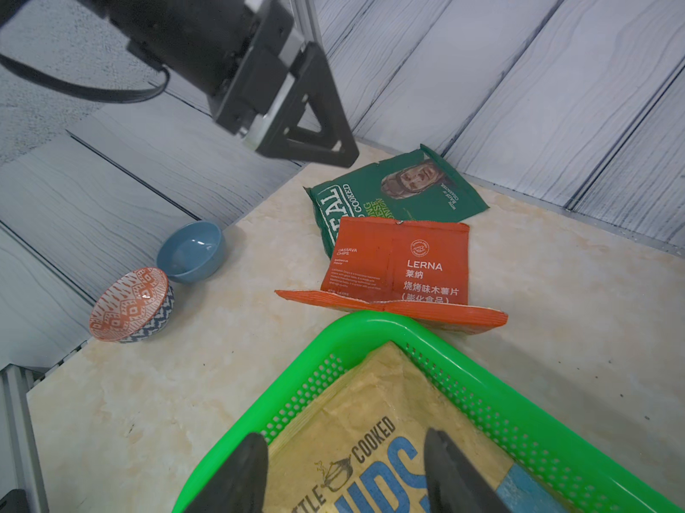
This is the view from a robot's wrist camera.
Q: Tell me the distance between the camera and the point at (314, 361).
A: As far as I can tell, the point at (314, 361) is 26.5 cm from the camera.
Q: I'd like to know the distance between the point at (357, 356) and the point at (314, 361).
A: As the crow flies, the point at (357, 356) to the point at (314, 361) is 4.6 cm.
Q: ok so the point at (357, 356) and the point at (501, 107), which one is further away from the camera in this shot
A: Of the point at (357, 356) and the point at (501, 107), the more remote from the camera is the point at (501, 107).
